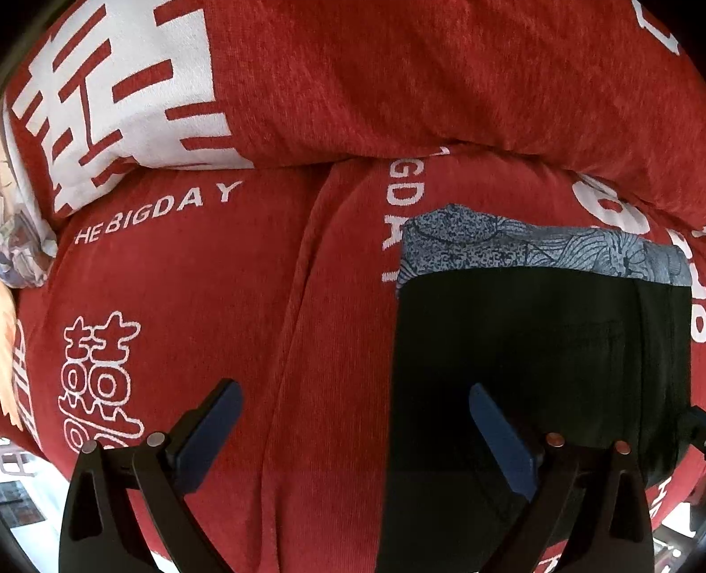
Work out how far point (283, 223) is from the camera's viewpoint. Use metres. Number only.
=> 0.245
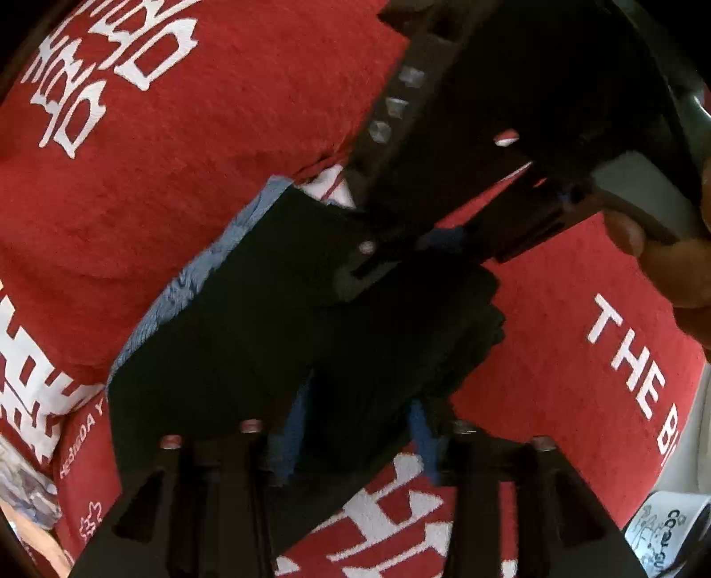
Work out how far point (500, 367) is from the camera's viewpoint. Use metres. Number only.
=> 0.154
